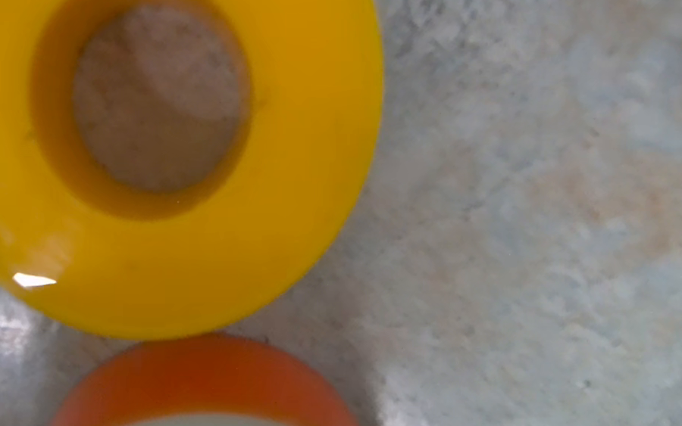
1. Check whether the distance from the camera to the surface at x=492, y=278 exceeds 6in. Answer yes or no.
No.
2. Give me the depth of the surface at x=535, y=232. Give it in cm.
11.1cm.
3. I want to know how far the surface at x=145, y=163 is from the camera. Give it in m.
0.087m.
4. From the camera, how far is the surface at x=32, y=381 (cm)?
9.0cm.
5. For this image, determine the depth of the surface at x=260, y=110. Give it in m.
0.070m.
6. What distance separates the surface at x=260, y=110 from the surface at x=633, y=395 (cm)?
10.1cm.
